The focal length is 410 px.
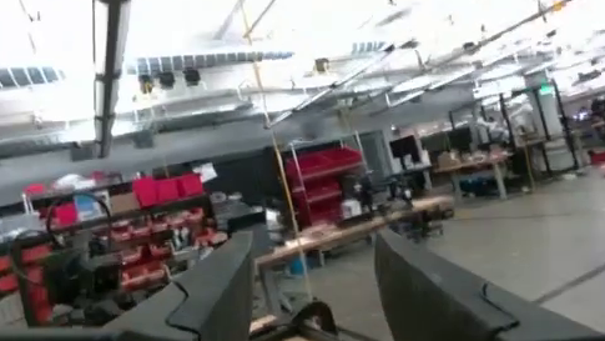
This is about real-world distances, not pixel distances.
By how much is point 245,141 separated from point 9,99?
104.53 inches

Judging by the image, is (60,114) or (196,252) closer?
(196,252)

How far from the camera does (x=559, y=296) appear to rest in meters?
2.691

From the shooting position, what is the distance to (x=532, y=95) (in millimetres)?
5729

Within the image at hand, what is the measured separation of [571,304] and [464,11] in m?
3.535

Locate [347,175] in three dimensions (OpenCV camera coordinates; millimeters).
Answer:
(592, 69, 5486)

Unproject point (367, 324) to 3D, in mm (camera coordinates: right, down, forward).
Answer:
(465, 1111, 2934)

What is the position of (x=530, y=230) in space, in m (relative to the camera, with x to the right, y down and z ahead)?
(2.356, 0.622, 4.316)

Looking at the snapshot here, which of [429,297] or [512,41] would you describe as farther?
[512,41]

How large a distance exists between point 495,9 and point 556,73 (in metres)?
1.476

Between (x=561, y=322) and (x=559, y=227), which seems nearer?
(x=561, y=322)

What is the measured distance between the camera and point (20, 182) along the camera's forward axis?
4.510 meters

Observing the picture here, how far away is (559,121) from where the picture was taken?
568.8 cm

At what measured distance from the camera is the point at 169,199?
2302 millimetres

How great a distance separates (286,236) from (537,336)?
269.5cm

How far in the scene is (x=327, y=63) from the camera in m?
5.162

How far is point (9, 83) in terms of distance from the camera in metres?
3.544

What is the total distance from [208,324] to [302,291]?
4.038 meters

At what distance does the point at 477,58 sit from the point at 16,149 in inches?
231.91

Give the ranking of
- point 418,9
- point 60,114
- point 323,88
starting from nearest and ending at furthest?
1. point 60,114
2. point 418,9
3. point 323,88

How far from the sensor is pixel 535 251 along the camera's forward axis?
366.1 centimetres

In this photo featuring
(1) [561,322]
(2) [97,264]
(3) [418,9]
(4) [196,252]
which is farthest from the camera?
(3) [418,9]

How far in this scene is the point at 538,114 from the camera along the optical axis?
5719mm
